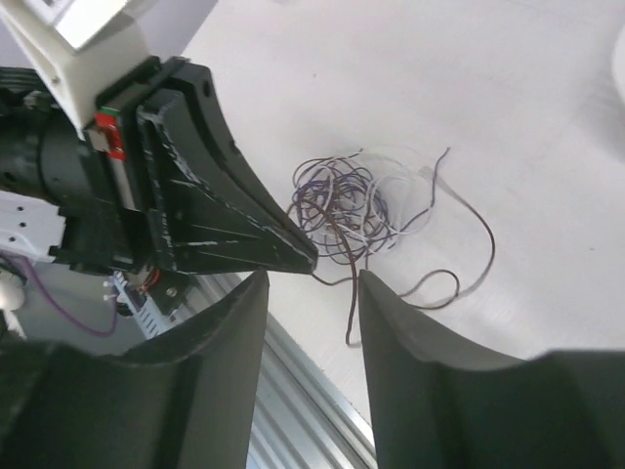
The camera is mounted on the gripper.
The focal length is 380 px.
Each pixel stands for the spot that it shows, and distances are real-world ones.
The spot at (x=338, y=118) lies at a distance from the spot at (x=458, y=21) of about 6.9 inches.
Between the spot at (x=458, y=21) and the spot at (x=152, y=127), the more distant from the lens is the spot at (x=458, y=21).
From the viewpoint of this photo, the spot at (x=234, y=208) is 7.4 inches away.
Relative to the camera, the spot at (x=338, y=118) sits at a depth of 19.0 inches.
